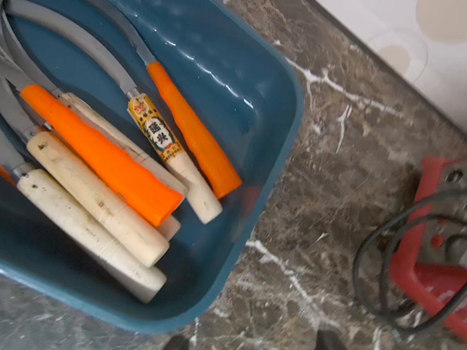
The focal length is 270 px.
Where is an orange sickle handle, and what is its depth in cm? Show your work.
Location: (215, 165)
Endpoints: (152, 63), (230, 191)
Span in the image = √((230 - 152)² + (191 - 63)²) = 150 px
Physical span ≈ 14.3 cm
Distance from the camera = focal length · physical span / span in the image = 270 · 14.3 / 150 = 25.7 cm
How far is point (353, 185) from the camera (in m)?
0.35
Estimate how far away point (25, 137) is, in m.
0.20
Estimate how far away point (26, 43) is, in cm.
23.8
